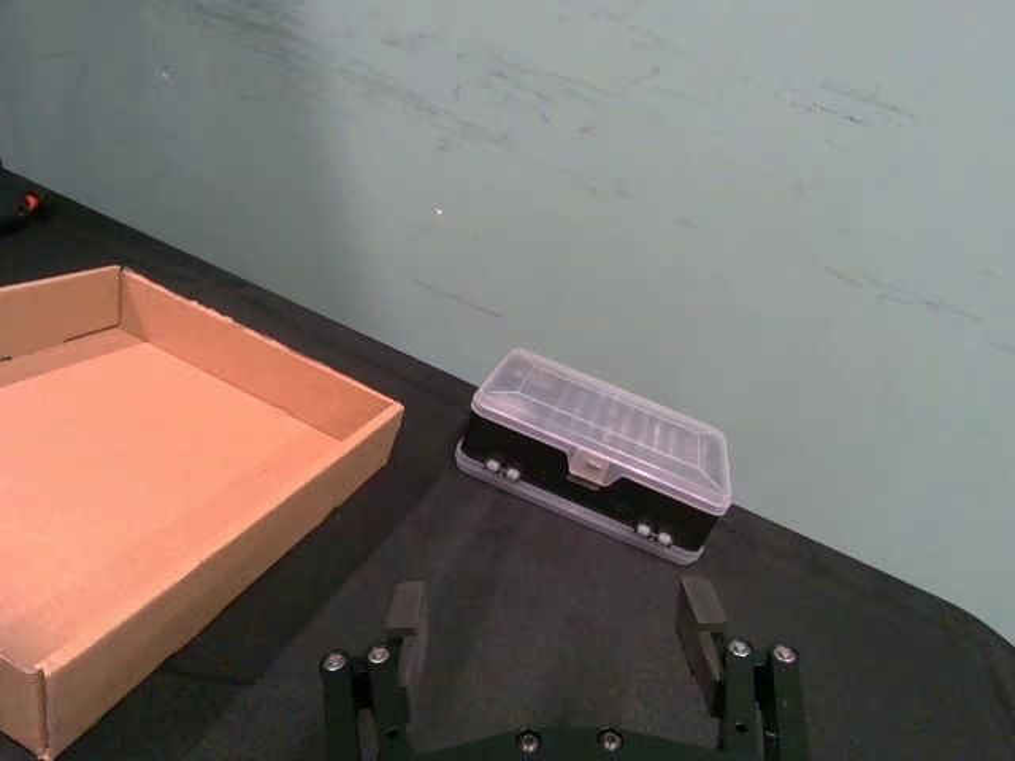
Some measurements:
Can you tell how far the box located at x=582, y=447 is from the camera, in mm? approx. 352 mm
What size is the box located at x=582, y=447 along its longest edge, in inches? approx. 6.1 in
